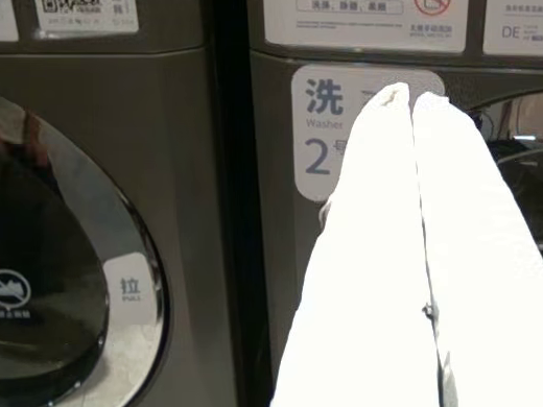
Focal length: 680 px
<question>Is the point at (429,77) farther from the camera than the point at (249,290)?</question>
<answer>No</answer>
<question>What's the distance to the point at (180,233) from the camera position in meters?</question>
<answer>Estimated at 0.804 m.</answer>
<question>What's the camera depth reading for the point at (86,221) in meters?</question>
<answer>Estimated at 0.808 m.</answer>
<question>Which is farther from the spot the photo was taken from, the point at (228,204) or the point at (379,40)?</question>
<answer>The point at (228,204) is farther.</answer>
